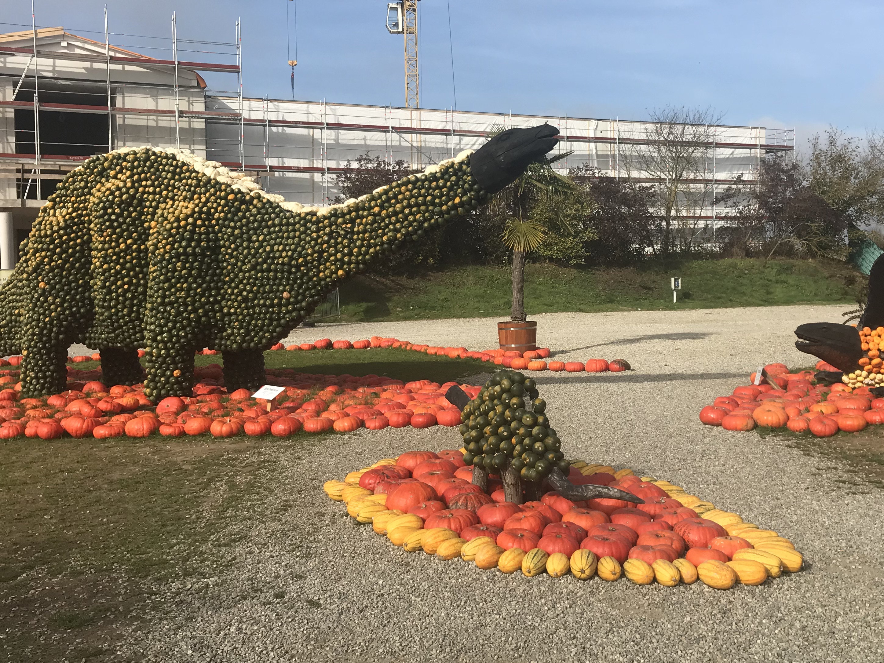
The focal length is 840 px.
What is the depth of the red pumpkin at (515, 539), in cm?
591.8
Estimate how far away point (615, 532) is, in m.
5.945
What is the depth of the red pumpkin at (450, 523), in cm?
631.6
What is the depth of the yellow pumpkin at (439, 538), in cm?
604.7
